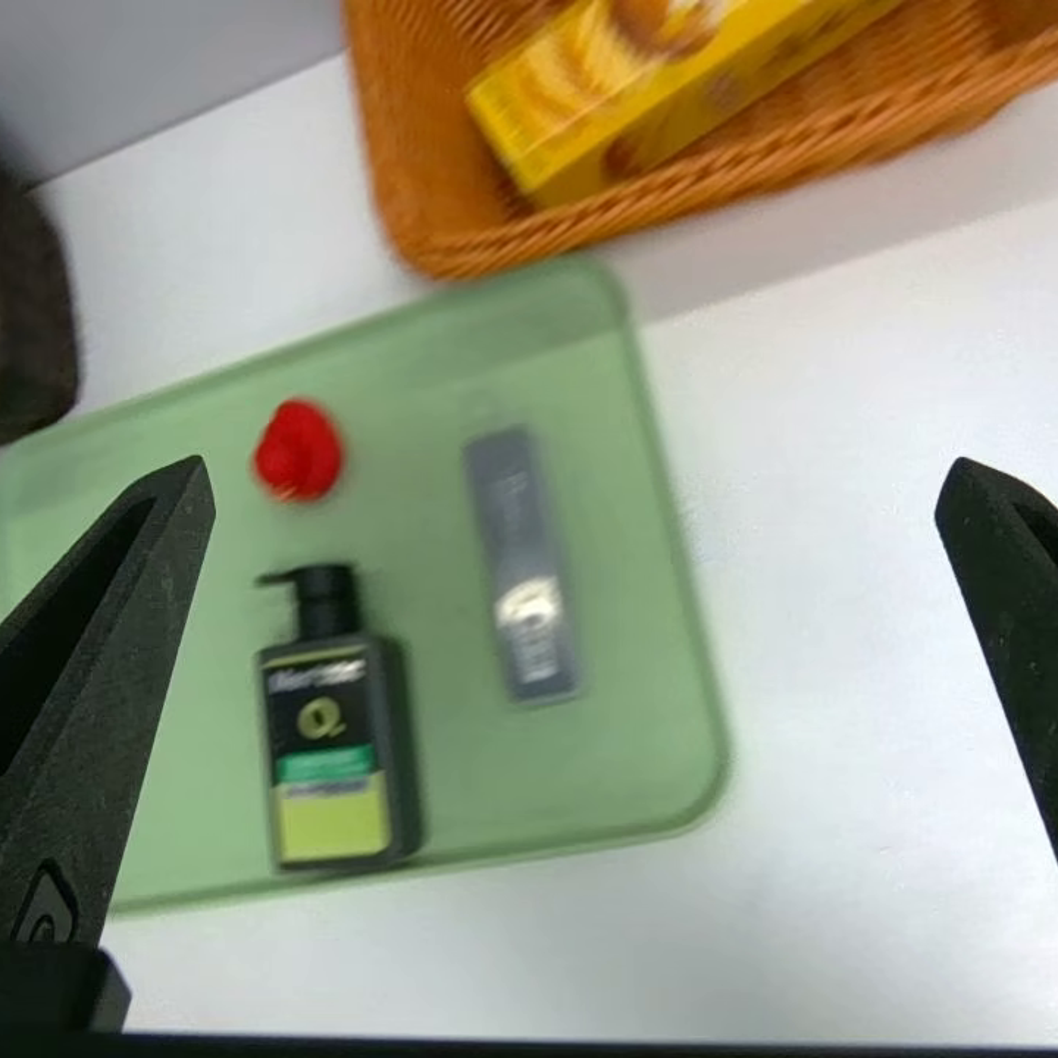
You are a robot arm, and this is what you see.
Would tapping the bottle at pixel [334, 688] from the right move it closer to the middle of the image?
no

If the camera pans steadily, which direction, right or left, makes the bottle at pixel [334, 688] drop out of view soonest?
right

